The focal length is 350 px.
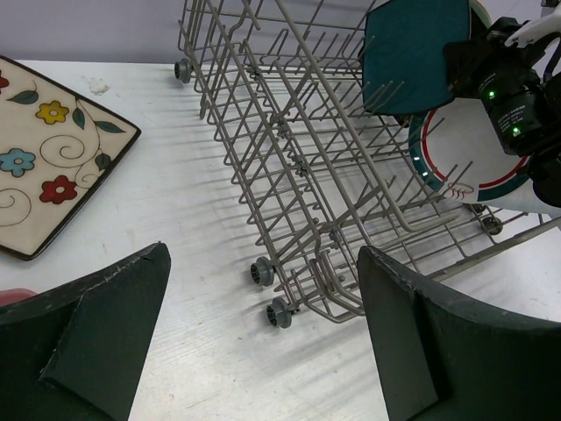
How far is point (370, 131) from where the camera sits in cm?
63.0

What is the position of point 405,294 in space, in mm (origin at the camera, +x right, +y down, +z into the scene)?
(35, 22, 92)

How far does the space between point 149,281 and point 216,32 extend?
501mm

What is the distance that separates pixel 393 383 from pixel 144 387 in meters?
0.30

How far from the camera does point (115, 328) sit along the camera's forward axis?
10.2 cm

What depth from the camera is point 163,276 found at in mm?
144

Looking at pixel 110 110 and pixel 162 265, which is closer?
pixel 162 265

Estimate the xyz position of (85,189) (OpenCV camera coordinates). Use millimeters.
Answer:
(-213, -27, 388)

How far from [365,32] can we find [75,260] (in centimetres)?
57.6

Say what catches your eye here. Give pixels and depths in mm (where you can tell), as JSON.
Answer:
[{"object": "green-rimmed white round plate", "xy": [461, 148], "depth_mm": 553}, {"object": "rack", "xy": [289, 148]}]

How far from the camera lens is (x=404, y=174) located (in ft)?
2.02

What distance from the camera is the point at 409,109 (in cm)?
56.0

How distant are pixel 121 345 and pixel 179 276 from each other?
298 millimetres

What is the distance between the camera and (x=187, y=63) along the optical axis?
509mm

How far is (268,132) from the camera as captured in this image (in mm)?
335

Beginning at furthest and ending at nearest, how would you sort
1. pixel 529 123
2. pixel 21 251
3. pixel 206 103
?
pixel 206 103 → pixel 529 123 → pixel 21 251

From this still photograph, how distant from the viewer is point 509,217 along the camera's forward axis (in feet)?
2.27

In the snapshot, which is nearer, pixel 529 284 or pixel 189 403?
pixel 189 403
